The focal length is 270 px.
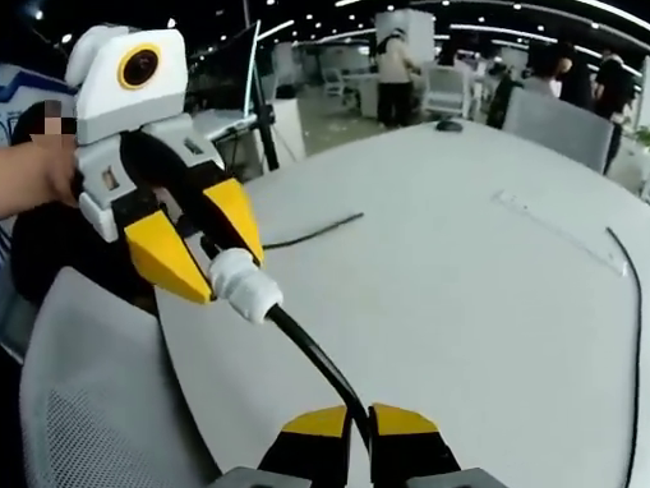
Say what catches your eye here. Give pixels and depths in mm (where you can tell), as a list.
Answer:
- cable (314,353)
- gland (245,285): 98 mm

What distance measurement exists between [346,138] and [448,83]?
1425 mm

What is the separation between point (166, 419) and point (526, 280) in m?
0.46

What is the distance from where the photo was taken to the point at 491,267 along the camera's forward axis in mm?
303

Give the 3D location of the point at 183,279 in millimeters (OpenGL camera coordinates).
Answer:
(-57, -13, -98)

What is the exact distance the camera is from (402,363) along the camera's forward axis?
22.7 cm

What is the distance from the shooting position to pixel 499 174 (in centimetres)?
52.0

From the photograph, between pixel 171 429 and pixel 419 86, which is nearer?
pixel 171 429

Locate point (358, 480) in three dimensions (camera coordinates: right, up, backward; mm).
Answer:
(21, -182, -148)

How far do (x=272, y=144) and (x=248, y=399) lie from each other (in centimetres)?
70.2

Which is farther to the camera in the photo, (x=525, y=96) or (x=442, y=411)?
(x=525, y=96)

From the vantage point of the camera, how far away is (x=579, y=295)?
0.23 meters

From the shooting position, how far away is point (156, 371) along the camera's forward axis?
252 millimetres

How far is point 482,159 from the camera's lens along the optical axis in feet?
1.96

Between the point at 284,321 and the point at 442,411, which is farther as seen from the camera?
the point at 442,411

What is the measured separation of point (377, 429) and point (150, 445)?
0.796ft

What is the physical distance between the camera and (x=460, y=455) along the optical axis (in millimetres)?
146

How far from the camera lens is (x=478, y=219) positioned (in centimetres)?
38.9
